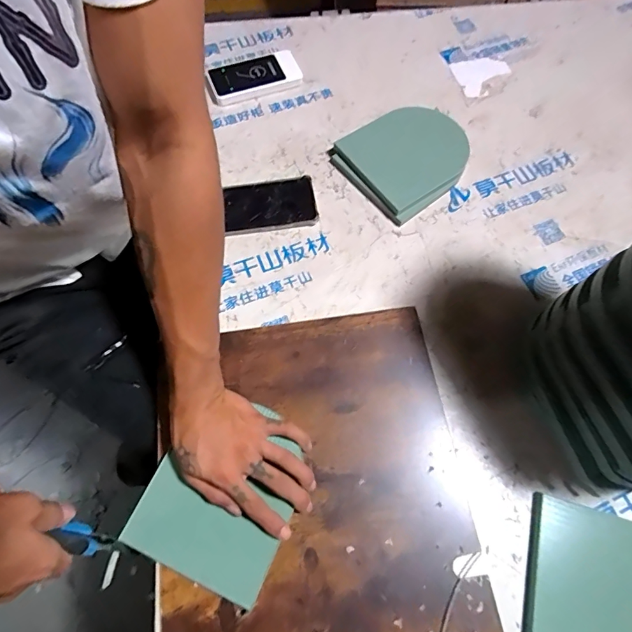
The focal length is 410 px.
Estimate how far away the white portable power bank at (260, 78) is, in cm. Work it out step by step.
Edge pixels: (209, 89), (298, 65)
Actual span ~ 14.7 cm
Apparent span = sqrt((298 - 209)**2 + (89 - 65)**2) = 92 px
Depth = focal length * actual span / apparent span = 410 * 14.7 / 92 = 65.5 cm
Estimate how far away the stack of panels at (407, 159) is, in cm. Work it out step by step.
Edge pixels: (359, 190), (454, 120)
Actual span ~ 17.2 cm
Apparent span = sqrt((454 - 359)**2 + (190 - 120)**2) = 118 px
Depth = focal length * actual span / apparent span = 410 * 17.2 / 118 = 59.8 cm
